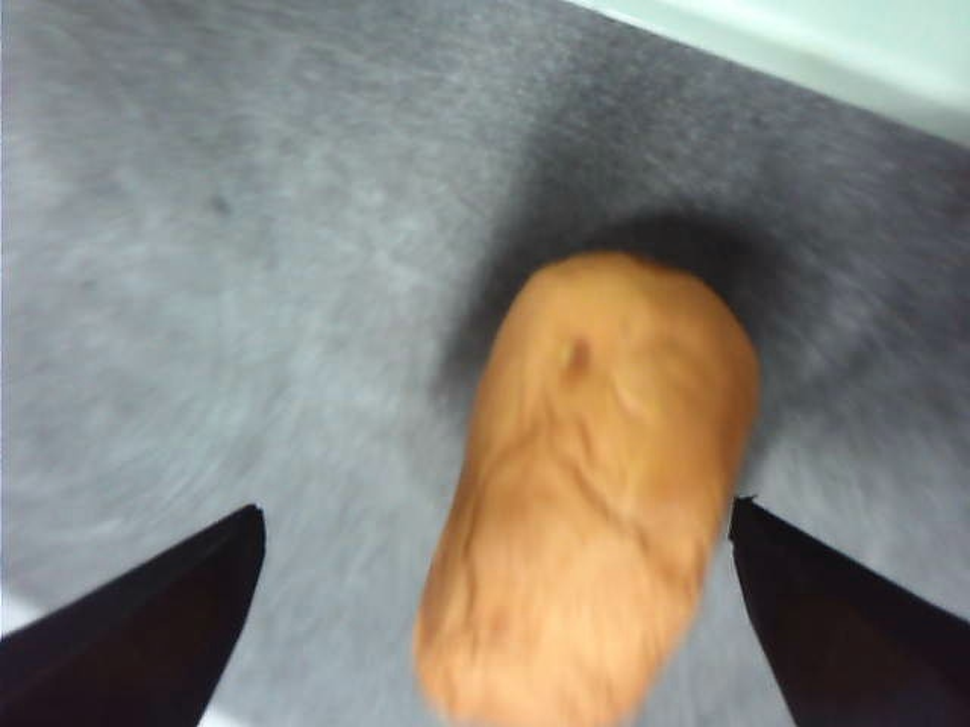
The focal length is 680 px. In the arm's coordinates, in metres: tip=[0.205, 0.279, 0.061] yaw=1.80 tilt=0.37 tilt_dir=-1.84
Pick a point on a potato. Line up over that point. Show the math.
Potato: pixel (599, 485)
Going straight down, the gripper lands at: (502, 525)
Error right in the picture ≈ 0.019 m
Error up in the picture ≈ 0.014 m
Picture right, in the arm's axes = (cos(yaw), sin(yaw)) = (cos(1.80), sin(1.80)) = (-0.227, 0.974)
Picture up, in the arm's axes = (-sin(yaw), cos(yaw)) = (-0.974, -0.227)
Move = error right × picture right + error up × picture up = 0.019 × (-0.227, 0.974) + 0.014 × (-0.974, -0.227) = (-0.018, 0.015) m
New position = tip + move = (0.205, 0.279) + (-0.018, 0.015) = (0.187, 0.294) m
Distance to move = √((-0.018)² + 0.015²) = 0.023 m
Lined up to begin with (within 0.02 m)? 0.023 ≥ 0.02, so no
